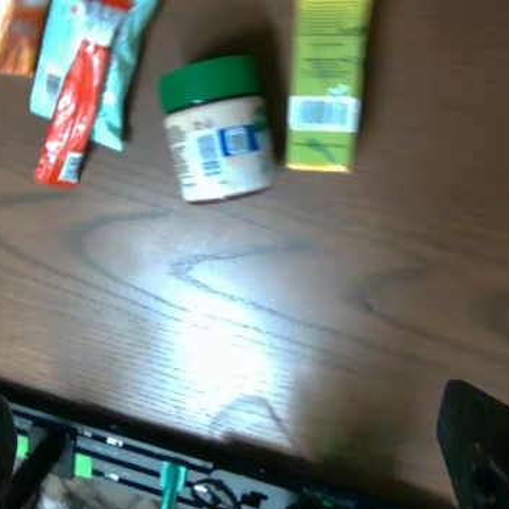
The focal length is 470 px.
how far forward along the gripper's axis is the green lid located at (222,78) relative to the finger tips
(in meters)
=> 0.222 m
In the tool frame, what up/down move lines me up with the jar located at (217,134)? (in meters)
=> Up 0.022 m
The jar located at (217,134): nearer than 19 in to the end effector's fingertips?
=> Yes
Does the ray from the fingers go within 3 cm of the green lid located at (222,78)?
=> No
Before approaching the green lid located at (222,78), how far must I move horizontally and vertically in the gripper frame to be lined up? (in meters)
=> Right 0.002 m / up 0.053 m
